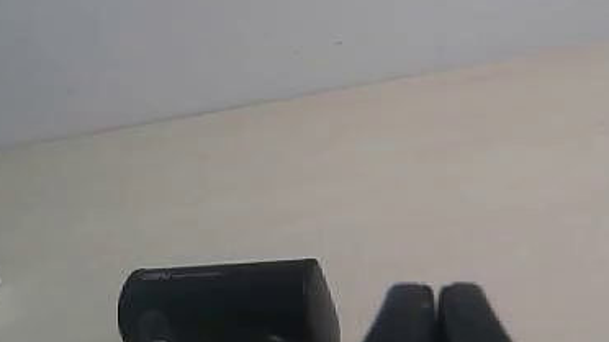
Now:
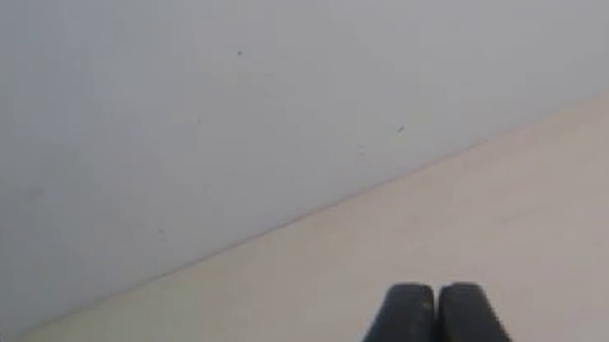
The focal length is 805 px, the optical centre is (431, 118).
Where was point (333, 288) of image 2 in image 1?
[240, 181]
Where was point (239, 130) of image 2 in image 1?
[173, 5]
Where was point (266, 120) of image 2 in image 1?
[202, 1]
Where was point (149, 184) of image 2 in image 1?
[66, 40]
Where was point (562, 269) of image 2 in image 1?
[471, 203]
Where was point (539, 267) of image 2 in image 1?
[449, 197]
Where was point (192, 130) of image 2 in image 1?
out of view
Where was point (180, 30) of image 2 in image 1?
out of view
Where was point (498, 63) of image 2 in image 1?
out of view
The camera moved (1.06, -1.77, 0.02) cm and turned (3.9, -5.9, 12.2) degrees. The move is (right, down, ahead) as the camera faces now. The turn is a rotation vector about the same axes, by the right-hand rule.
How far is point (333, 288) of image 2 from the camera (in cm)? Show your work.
Match in image 1: (240, 181)
Lens distortion: small
With the camera's turn undone = (240, 181) rotated by (-3.9, 5.9, -12.2) degrees = (347, 265)
Shift in y = 265 - 288 = -23 px
Pixels from centre = 265 - 118 = 147 px
Depth = (focal length * move down - pixels from centre * move ahead) / shift = (805 * (-1.77) - 147 * 0.02) / (-23) = (-1424.85 - 2.94) / (-23) = -1427.79 / (-23) = 62.1 cm
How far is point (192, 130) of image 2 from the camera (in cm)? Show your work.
Match in image 1: out of view, so can't triangulate
Depth ~ 70.3 cm
